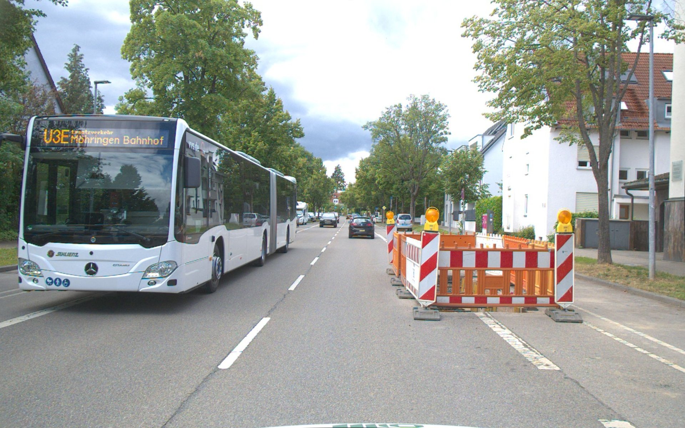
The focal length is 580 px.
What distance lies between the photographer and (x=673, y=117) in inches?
759

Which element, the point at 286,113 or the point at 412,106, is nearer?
the point at 286,113

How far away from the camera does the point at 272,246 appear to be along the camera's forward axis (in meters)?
18.4

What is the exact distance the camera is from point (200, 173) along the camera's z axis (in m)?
9.51

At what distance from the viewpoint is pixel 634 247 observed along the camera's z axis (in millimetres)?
27342

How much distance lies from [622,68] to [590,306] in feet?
26.8

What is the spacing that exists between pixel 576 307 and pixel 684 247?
1087 centimetres

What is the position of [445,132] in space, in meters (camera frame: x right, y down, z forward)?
(11.56, -8.87, 68.35)

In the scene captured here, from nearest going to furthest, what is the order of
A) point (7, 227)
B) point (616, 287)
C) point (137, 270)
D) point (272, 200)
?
point (137, 270) < point (616, 287) < point (272, 200) < point (7, 227)

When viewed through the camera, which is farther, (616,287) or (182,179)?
(616,287)

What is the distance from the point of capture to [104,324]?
26.7 feet

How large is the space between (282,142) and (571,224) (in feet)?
84.9

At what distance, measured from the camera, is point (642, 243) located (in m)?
27.9

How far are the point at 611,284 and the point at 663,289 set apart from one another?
1.50m

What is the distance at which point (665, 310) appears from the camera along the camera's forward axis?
993 cm

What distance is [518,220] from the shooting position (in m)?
40.4

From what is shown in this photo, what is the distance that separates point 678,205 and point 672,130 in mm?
2471

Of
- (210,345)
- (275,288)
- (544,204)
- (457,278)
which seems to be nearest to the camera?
(210,345)

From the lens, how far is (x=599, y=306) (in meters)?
10.3

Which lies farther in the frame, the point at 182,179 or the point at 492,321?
the point at 182,179

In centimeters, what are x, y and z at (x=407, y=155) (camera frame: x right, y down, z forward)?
(731, -643, 7044)

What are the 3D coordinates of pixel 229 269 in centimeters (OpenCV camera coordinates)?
(-251, 120, 1223)

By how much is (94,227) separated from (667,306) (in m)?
10.7
